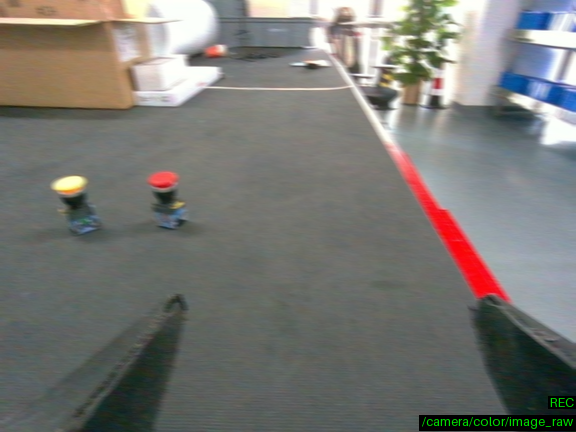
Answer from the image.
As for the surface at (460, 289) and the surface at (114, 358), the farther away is the surface at (460, 289).
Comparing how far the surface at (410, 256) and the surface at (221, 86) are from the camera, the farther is the surface at (221, 86).
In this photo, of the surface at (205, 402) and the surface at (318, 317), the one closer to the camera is the surface at (205, 402).
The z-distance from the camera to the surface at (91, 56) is 41.9 inches.
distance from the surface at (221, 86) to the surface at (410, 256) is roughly 49.6 inches
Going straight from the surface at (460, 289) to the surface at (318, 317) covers 7.1 inches.
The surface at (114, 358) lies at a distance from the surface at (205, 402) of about 10.6 inches.
